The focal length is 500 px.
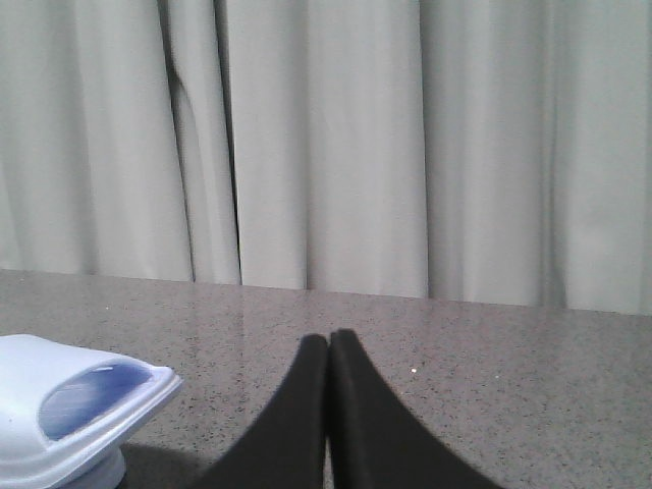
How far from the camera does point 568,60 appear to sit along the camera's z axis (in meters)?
0.582

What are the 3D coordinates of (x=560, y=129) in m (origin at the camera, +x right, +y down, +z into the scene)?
(0.277, -0.125, 0.602)

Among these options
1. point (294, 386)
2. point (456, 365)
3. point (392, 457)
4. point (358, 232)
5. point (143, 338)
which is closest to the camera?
point (392, 457)

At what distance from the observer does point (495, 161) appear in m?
0.607

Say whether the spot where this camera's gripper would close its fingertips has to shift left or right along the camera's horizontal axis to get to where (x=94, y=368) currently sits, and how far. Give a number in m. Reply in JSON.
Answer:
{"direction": "left", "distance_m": 0.130}

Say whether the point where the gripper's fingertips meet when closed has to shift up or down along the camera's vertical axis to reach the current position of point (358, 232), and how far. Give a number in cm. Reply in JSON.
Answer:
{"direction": "up", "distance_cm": 3.3}

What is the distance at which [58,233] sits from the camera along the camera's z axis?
0.763 m

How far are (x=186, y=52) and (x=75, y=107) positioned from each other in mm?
208

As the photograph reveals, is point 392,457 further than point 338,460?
No

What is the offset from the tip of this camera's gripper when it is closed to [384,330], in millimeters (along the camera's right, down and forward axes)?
(60, 75, 436)

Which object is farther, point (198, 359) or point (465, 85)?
point (465, 85)

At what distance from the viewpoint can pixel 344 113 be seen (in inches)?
25.55

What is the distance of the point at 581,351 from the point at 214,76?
21.44 inches

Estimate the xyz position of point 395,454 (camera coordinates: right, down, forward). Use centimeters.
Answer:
(0.9, 3.0, 6.7)

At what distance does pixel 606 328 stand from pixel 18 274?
0.811 meters

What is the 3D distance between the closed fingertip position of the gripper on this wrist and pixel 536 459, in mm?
286

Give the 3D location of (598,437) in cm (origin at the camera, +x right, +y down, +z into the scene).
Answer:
(19.3, 14.6, 36.1)

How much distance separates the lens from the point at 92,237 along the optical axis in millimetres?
778

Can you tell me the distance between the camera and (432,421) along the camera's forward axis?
383 millimetres

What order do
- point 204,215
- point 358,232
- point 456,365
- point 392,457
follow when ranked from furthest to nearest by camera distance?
point 204,215, point 358,232, point 456,365, point 392,457

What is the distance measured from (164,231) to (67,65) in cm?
27.8

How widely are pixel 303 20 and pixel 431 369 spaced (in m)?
0.454

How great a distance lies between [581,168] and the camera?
599mm

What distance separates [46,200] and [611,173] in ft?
2.536

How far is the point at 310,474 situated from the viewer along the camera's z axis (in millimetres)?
64

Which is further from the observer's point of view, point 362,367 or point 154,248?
point 154,248

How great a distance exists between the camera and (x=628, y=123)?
578 millimetres
